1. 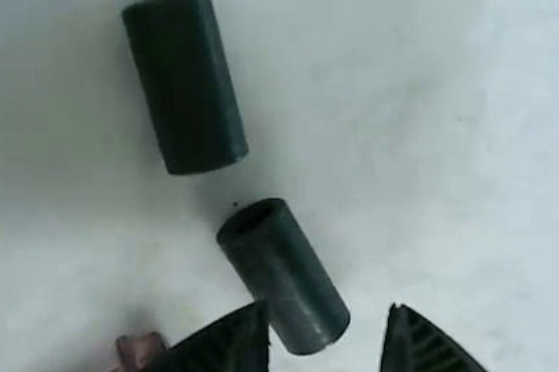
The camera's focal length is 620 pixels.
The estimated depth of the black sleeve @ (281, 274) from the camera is 14 cm.
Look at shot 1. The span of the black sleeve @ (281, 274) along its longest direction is 4 cm.
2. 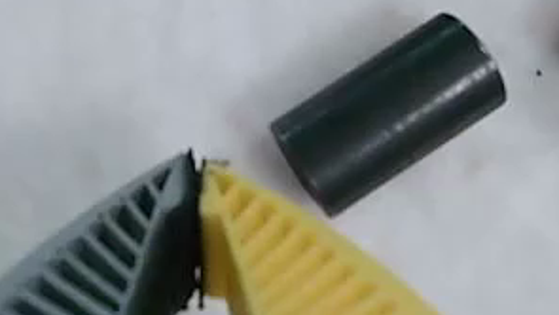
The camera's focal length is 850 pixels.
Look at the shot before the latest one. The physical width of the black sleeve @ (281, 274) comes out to 2 cm.
